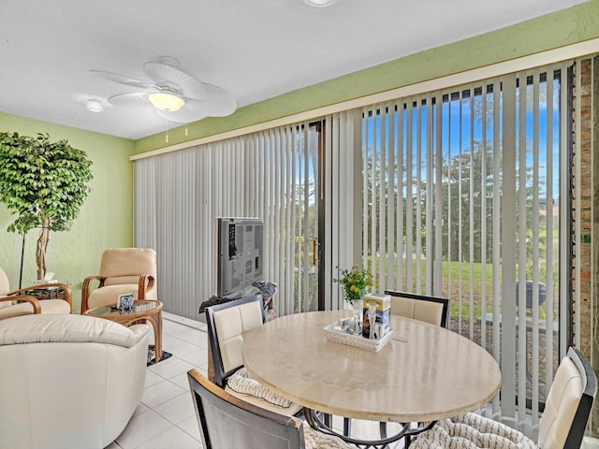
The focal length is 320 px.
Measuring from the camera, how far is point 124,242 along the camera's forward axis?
17.4 feet

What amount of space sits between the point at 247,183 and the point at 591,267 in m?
3.11

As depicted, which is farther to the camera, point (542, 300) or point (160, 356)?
point (160, 356)

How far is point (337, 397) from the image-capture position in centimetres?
108

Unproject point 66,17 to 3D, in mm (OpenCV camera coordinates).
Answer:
(-1572, -1401, 2137)

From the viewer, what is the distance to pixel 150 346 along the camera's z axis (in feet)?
11.1

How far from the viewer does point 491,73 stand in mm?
2203

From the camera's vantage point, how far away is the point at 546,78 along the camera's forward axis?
208 centimetres

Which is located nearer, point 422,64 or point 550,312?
point 550,312

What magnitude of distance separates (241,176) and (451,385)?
10.3 ft

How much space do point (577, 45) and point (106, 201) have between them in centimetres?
576

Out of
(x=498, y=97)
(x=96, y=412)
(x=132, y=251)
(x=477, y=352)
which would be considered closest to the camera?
(x=477, y=352)

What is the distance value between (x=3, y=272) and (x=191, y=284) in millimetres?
1986

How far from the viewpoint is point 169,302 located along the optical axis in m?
4.70

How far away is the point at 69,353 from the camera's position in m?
1.66

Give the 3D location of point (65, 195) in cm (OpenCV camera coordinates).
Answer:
(-283, -35, 383)

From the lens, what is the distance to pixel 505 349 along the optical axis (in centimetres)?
219

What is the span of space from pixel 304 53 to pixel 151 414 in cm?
299

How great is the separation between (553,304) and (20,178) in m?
5.03

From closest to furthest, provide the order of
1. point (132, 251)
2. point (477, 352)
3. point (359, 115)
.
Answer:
point (477, 352)
point (359, 115)
point (132, 251)

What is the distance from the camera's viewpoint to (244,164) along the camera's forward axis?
3783mm

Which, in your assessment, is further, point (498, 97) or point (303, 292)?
point (303, 292)

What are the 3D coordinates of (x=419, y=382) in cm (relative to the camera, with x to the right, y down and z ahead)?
(45, 59, 119)
